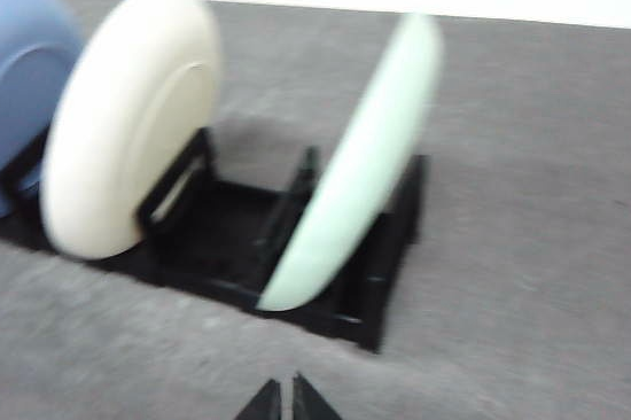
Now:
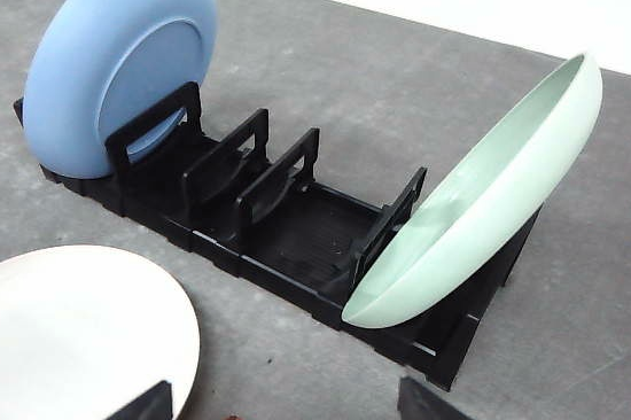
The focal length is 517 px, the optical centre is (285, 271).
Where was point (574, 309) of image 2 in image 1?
[482, 251]
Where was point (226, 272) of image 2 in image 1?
[150, 284]
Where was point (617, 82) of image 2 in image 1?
[489, 27]
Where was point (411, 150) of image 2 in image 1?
[308, 131]
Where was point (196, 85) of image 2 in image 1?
hidden
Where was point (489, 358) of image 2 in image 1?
[412, 314]
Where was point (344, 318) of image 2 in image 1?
[259, 306]
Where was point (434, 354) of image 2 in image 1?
[359, 321]
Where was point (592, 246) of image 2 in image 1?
[491, 188]
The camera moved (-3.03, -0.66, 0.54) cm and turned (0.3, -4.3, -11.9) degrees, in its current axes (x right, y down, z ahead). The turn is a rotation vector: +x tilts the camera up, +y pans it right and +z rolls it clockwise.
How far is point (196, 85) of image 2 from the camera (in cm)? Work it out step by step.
Match in image 1: hidden, so can't triangulate
Estimated depth ≈ 45.0 cm
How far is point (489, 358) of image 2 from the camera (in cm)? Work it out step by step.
Match in image 1: (412, 314)
Lens distortion: small
With the camera's turn undone = (412, 314) rotated by (-0.3, 4.3, 11.9) degrees = (442, 348)
Parallax in x = 442 − 489 = -47 px
Pixels from centre = 442 − 285 = 157 px
Depth = (focal length × move right − pixels from centre × move ahead) ÷ parallax = (517 × (-3.03) − 157 × 0.54) ÷ (-47) = (-1566.51 − 84.78) ÷ (-47) = -1651.29 ÷ (-47) = 35.1 cm
